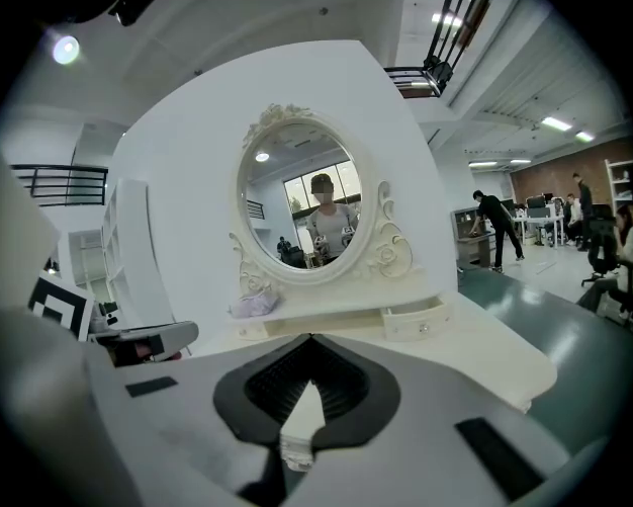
For the small drawer @ (x=421, y=320) versus the surface at (x=195, y=326), closer to the camera is the surface at (x=195, y=326).
The extra depth of the surface at (x=204, y=337) over the surface at (x=348, y=237) is 24.1 centimeters.
From where the picture was taken, the surface at (x=428, y=350) is about 25.1 centimeters away.
The surface at (x=276, y=294) appears at a camera distance of 54.5 centimeters.
